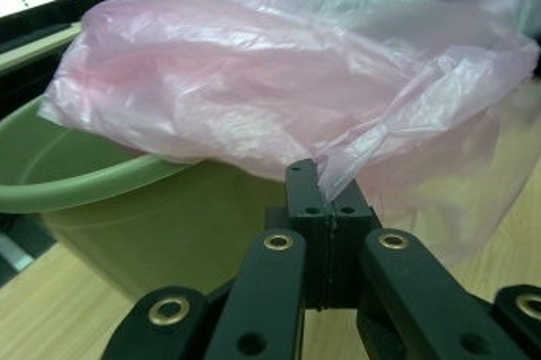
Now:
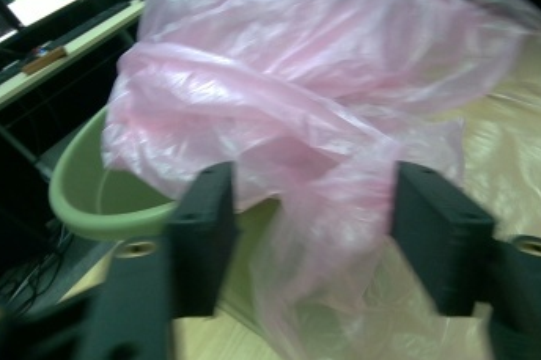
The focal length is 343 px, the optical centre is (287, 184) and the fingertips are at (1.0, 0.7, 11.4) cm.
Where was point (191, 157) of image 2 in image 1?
[142, 109]
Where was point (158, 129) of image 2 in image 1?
[110, 82]
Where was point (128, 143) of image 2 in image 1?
[79, 98]
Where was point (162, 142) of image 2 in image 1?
[114, 94]
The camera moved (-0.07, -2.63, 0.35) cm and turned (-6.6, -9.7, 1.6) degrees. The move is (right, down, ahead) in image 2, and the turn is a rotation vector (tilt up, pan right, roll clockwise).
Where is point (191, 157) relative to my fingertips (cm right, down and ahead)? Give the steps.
Match in image 1: (142, 109)
Lens distortion: small
Without the rotation = (142, 109) rotated by (6.6, 9.7, -1.6) degrees = (201, 75)
Shift in y = 75 - 157 = -82 px
Pixels from centre = 75 - 184 = -109 px
Depth = (focal length * move down - pixels from centre * move ahead) / shift = (343 * (-2.63) - (-109) * 0.35) / (-82) = (-902.09 - (-38.15)) / (-82) = -863.94 / (-82) = 10.5 cm
Right of the camera = (x - centre x) * depth / focal length = (191 - 287) * 10.5 / 343 = -2.9 cm
Down from the camera = (y - centre y) * depth / focal length = (157 - 184) * 10.5 / 343 = -0.8 cm
Offset = (right, down, depth) - fingertips = (-2.9, -0.8, 10.5) - (1.0, 0.7, 11.4) = (-3.9, -1.5, -0.9) cm
Between the fingers? maybe
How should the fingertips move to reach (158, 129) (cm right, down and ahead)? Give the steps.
Match in image 1: (110, 82)
Lens distortion: small
Without the rotation = (110, 82) rotated by (6.6, 9.7, -1.6) degrees = (170, 50)
Shift in y = 50 - 129 = -79 px
Pixels from centre = 50 - 184 = -134 px
Depth = (focal length * move down - pixels from centre * move ahead) / shift = (343 * (-2.63) - (-134) * 0.35) / (-79) = (-902.09 - (-46.9)) / (-79) = -855.19 / (-79) = 10.8 cm
Right of the camera = (x - centre x) * depth / focal length = (158 - 287) * 10.8 / 343 = -4.1 cm
Down from the camera = (y - centre y) * depth / focal length = (129 - 184) * 10.8 / 343 = -1.7 cm
Offset = (right, down, depth) - fingertips = (-4.1, -1.7, 10.8) - (1.0, 0.7, 11.4) = (-5.1, -2.4, -0.6) cm
Between the fingers? no
